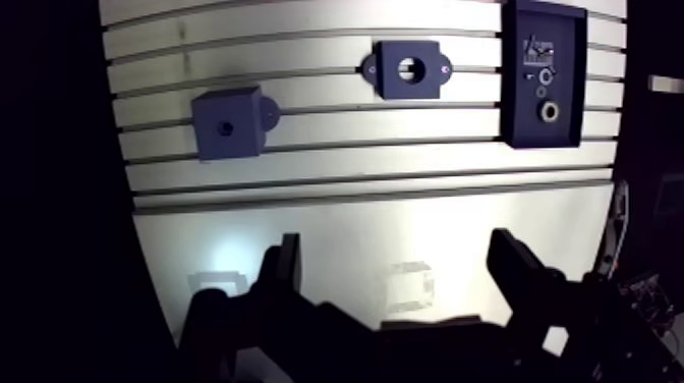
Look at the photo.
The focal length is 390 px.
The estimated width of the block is 8.1 centimetres.
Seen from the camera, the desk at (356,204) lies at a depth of 54.4 centimetres.
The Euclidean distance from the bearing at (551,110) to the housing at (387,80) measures 25.7 centimetres.
